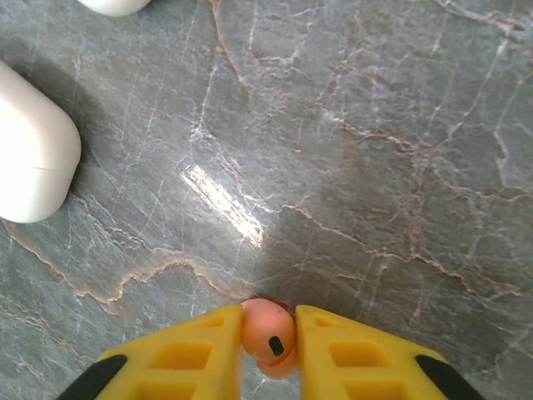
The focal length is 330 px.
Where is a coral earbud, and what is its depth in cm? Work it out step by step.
Position in the image: (269, 328)
Edges: (266, 300), (270, 378)
Apparent size = √((270 - 266)² + (378 - 300)²) = 78 px
Actual size ≈ 2.1 cm
Depth = focal length · actual size / apparent size = 330 · 2.1 / 78 = 8.9 cm
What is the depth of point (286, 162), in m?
0.087
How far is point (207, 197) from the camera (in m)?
0.098
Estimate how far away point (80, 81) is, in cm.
10.8
